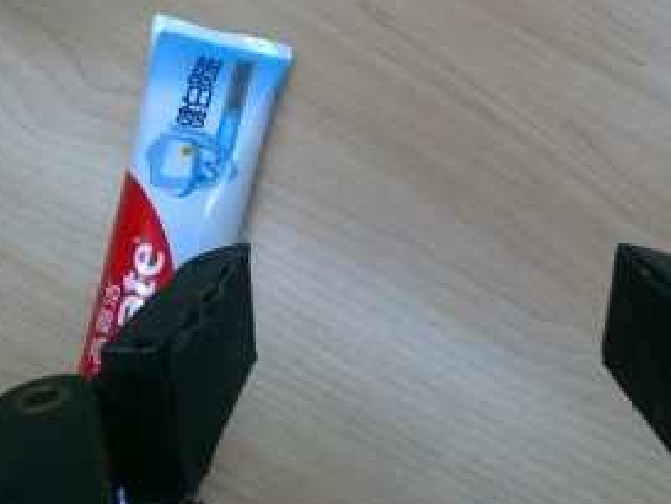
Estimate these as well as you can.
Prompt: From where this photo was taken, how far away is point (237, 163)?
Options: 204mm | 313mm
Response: 204mm

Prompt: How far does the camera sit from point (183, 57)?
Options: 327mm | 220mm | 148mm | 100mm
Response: 220mm

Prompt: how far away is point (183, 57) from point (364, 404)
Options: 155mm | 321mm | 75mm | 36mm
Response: 155mm

